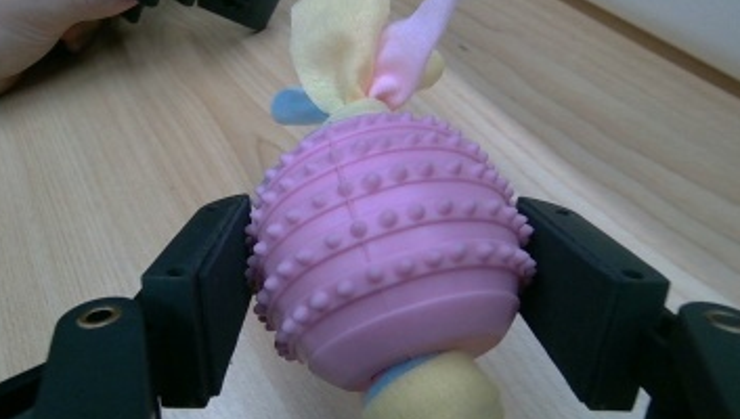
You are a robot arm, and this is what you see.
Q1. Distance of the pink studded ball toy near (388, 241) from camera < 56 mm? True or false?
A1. false

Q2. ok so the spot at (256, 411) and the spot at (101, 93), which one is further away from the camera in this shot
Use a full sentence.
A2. From the camera's viewpoint, the farther of the spot at (256, 411) and the spot at (101, 93) is the spot at (101, 93).

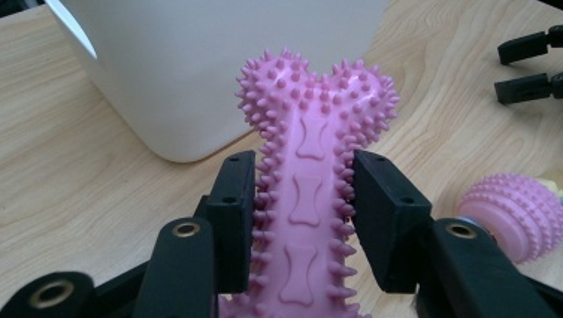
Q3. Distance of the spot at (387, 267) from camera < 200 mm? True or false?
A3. true

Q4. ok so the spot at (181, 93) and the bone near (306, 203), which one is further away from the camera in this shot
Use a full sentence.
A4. From the camera's viewpoint, the farther of the spot at (181, 93) and the bone near (306, 203) is the spot at (181, 93).

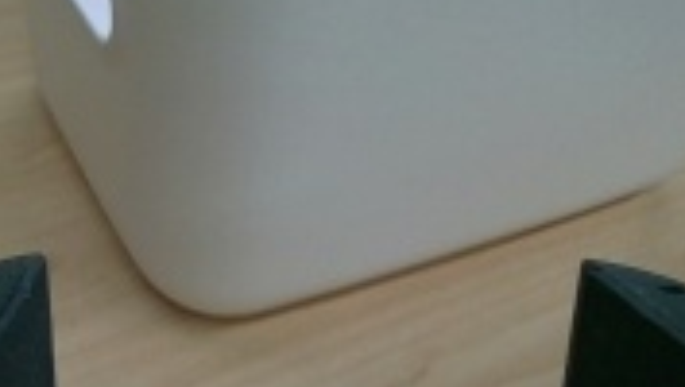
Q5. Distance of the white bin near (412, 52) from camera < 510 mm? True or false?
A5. true

